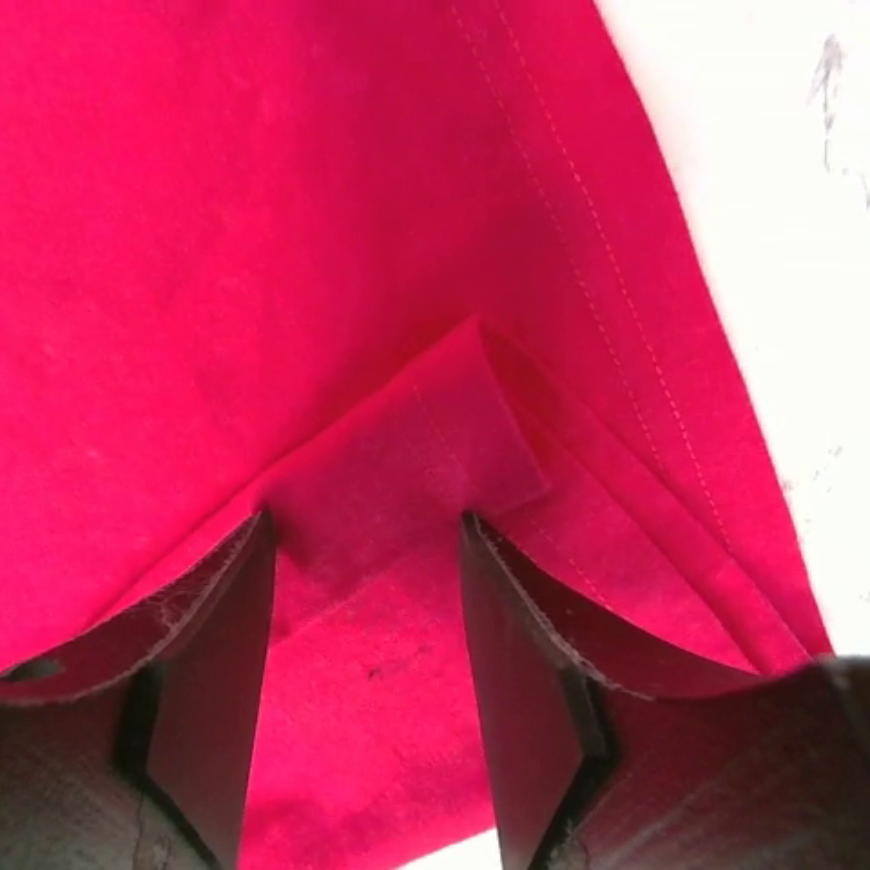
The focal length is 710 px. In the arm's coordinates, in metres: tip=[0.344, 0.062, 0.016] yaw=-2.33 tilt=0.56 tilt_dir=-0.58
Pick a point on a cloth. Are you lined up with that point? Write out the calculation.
Cloth: pixel (153, 270)
Where the gripper would land: (365, 530)
Gap right in the picture ≈ -0.042 m
Gap up in the picture ≈ 0.055 m
Picture right, in the arm's axes = (cos(yaw), sin(yaw)) = (cos(-2.33), sin(-2.33)) = (-0.688, -0.725)
Picture up, in the arm's axes = (-sin(yaw), cos(yaw)) = (0.725, -0.688)
Move = gap right × picture right + gap up × picture up = -0.042 × (-0.688, -0.725) + 0.055 × (0.725, -0.688) = (0.069, -0.007) m
Goal = tip + move = (0.344, 0.062) + (0.069, -0.007) = (0.413, 0.055) m
Length of the move = √(0.069² + (-0.007)²) = 0.069 m
Lined up (within 0.02 m)? 0.069 ≥ 0.02, so no
